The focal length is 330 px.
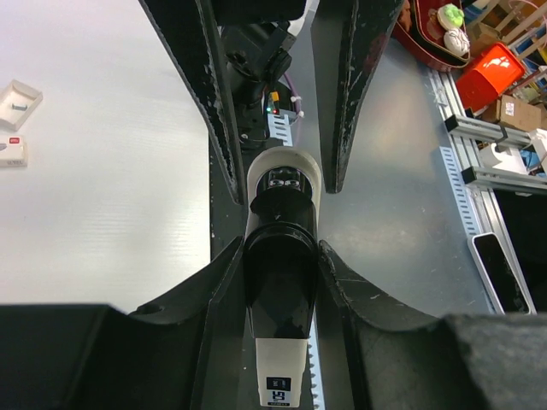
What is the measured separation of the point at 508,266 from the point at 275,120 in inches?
19.53

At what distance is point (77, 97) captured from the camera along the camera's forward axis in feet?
1.35

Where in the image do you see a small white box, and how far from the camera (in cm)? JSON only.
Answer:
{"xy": [17, 97], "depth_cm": 38.1}

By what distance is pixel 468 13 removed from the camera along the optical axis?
257.5 centimetres

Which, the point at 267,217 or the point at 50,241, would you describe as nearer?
the point at 267,217

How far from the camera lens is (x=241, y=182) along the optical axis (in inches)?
5.10

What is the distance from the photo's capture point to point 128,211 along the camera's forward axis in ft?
1.26

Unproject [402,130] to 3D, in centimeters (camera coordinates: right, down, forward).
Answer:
(24.4, -14.8, 65.3)

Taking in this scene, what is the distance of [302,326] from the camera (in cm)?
13.7

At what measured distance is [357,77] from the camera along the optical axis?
4.25 inches

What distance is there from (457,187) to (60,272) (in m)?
0.67

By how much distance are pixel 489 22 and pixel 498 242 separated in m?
3.14

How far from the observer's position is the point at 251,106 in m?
0.50

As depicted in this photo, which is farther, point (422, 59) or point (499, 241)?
point (422, 59)

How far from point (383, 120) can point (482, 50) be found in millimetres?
2689

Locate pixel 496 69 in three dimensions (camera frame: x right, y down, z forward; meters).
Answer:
(1.560, -0.973, 2.360)

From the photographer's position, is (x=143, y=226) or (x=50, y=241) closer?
(x=50, y=241)

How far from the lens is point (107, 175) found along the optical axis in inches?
15.38
